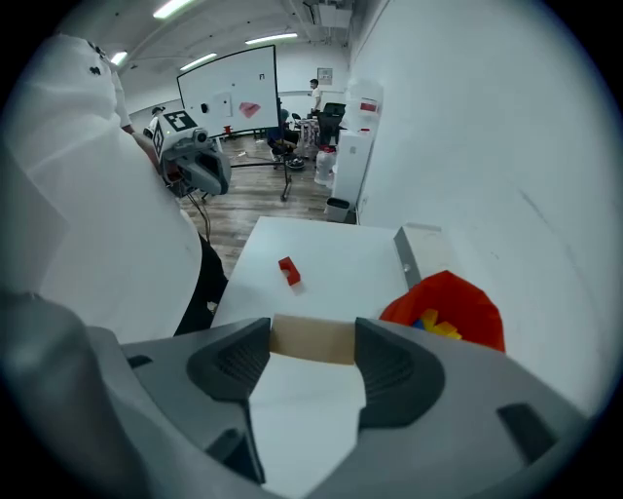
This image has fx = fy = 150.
the plain wooden block at pixel (312, 339) z-depth (centimeters) = 8.7
the point at (358, 277) to the plain wooden block at pixel (312, 339) dist (centimeters) = 29.3
range to the point at (257, 334) (centimeters) = 7.5
closer: the point at (358, 277) or the point at (376, 312) = point at (376, 312)
sensor-to-point at (368, 148) distance (centimeters) = 111.0
viewer distance to the point at (293, 173) (centimeters) = 228.4
the point at (217, 250) distance to camera (centimeters) = 132.3
depth at the point at (228, 240) (centimeters) = 141.0
